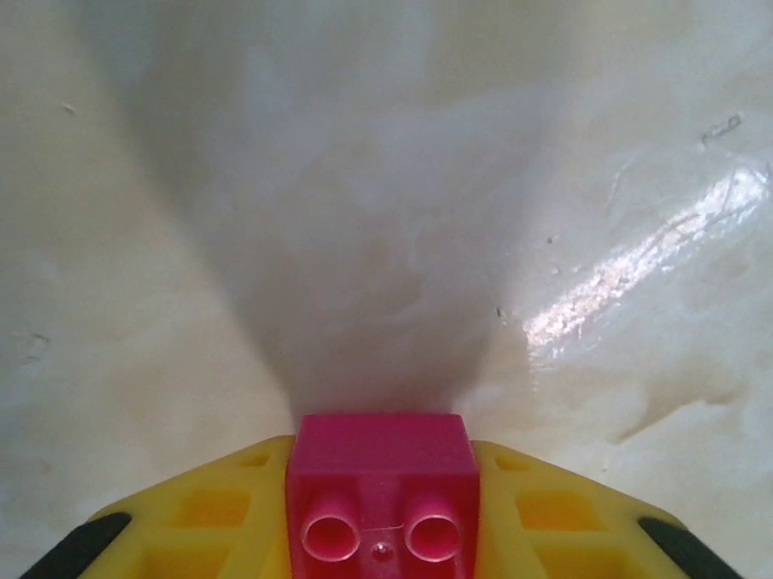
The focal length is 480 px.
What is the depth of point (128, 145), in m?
0.086
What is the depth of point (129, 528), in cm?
6.0
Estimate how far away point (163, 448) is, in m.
0.101
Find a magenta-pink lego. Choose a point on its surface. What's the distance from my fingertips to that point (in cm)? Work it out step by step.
Where the fingertips would meet: pixel (382, 466), depth ≈ 9.4 cm
Magenta-pink lego: pixel (382, 487), depth ≈ 7.4 cm
Ahead = object depth - fingertip depth = 7.4 - 9.4 = -2.0 cm
Right of the fingertips ≈ 0.0 cm
Down from the fingertips ≈ -0.4 cm
Total distance = sqrt(ahead^2 + right^2 + down^2) = sqrt((-2.0)^2 + 0.0^2 + (-0.4)^2) = 2.0 cm
